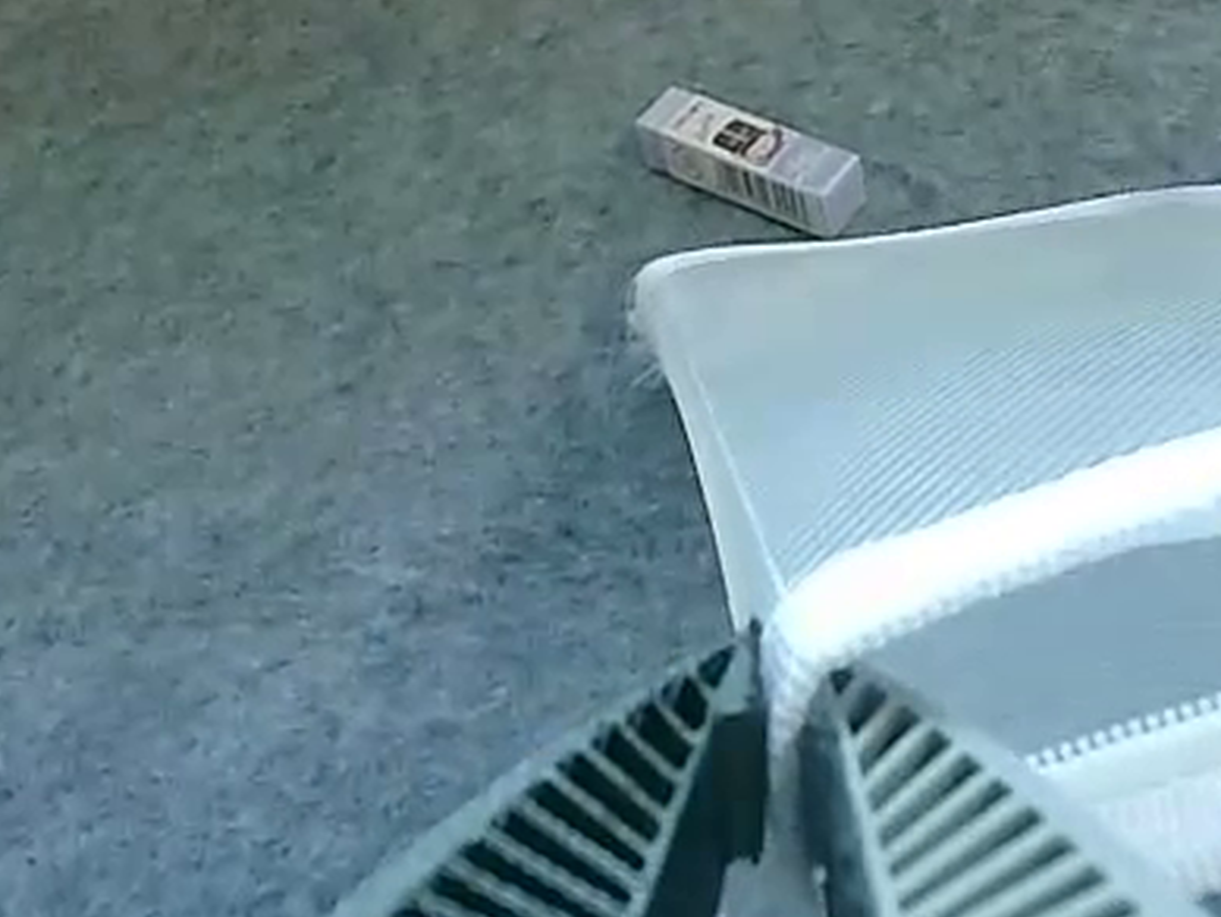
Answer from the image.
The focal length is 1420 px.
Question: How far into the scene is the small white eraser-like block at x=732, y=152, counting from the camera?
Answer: 33.3 centimetres

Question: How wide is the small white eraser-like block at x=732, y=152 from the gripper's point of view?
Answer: 2.1 centimetres

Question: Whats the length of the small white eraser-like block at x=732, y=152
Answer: 6.0 centimetres

